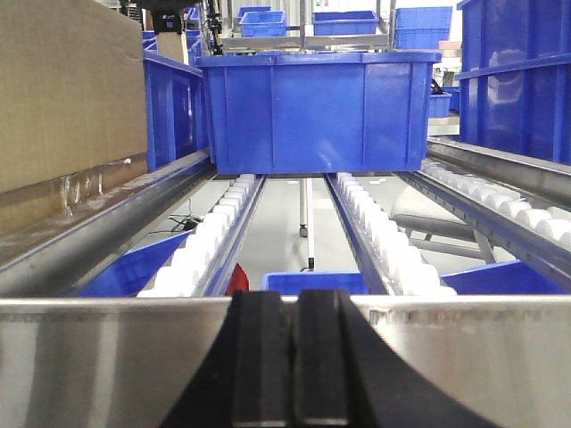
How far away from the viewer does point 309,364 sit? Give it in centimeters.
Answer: 8 centimeters.
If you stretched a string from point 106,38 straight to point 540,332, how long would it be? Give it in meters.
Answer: I get 0.45 meters.
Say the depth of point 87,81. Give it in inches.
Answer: I'd estimate 16 inches.
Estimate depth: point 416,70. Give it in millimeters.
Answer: That's 632 millimeters.
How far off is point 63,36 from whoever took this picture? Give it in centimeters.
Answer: Approximately 37 centimeters.
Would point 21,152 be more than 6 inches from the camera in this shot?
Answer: Yes
